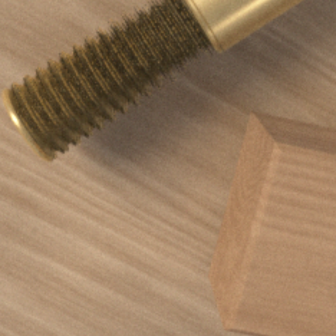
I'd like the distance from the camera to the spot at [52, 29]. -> 0.175 m.
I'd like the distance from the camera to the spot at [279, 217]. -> 0.158 m.
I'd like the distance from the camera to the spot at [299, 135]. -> 0.167 m.
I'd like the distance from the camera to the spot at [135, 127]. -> 0.181 m.
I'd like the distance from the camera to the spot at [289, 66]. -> 0.180 m.
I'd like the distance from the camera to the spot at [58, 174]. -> 0.183 m.
